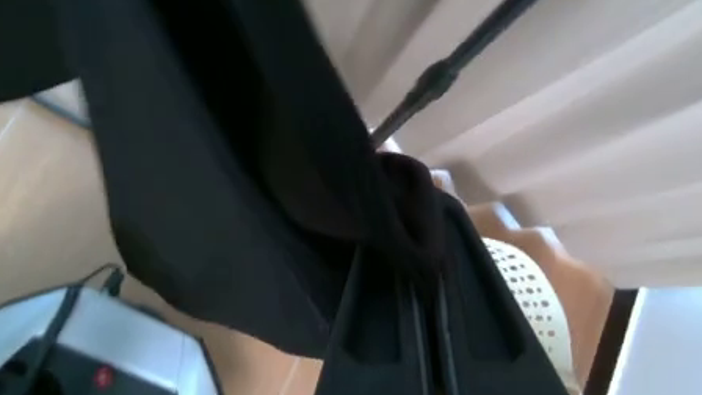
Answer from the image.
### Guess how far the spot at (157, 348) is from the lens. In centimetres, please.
The camera is 91.9 cm from the spot at (157, 348).

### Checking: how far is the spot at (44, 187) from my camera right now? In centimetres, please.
The depth is 109.7 cm.

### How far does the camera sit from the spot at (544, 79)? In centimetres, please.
Depth: 84.9 cm.

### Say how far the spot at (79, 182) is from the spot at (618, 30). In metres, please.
Looks like 1.056 m.

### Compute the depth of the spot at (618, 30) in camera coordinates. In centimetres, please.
Somewhere near 68.8 cm.

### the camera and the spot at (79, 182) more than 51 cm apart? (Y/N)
Y

